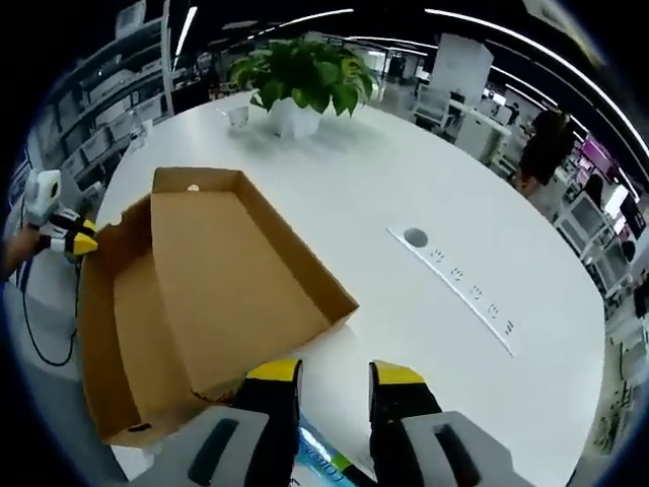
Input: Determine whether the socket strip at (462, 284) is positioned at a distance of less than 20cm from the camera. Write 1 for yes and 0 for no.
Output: 0
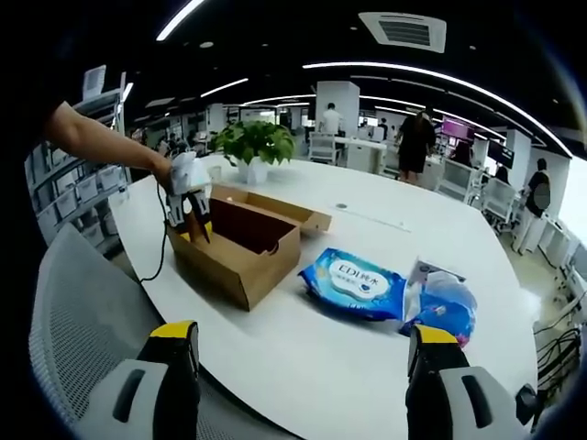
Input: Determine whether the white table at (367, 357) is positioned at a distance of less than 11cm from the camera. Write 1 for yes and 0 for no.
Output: 0
